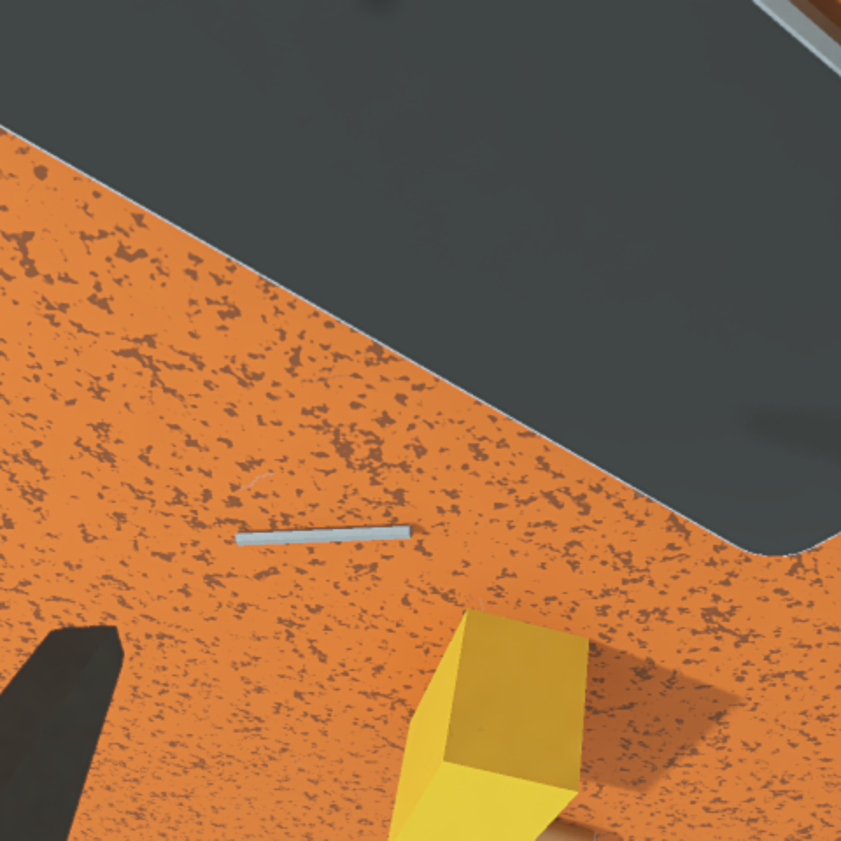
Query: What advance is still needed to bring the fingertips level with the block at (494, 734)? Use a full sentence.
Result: Looking down the gripper's axis, the fingertips are behind the block at (494, 734) by 7.4 centimeters.
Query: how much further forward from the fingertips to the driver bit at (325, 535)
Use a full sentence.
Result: Along where the gripper points, the separation between its tips and the driver bit at (325, 535) is 9.4 centimeters.
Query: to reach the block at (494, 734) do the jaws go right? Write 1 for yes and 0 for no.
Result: 0
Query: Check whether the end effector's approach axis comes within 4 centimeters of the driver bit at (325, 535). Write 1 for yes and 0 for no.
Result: 0
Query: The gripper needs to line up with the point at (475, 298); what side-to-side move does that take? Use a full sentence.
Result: The left/right displacement of the point at (475, 298) relative to the tool tip is 1.5 centimeters left.
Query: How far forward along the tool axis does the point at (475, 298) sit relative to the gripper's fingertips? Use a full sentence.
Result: Along the gripper's pointing direction, the point at (475, 298) lies ahead of the fingertips by 6.4 centimeters.
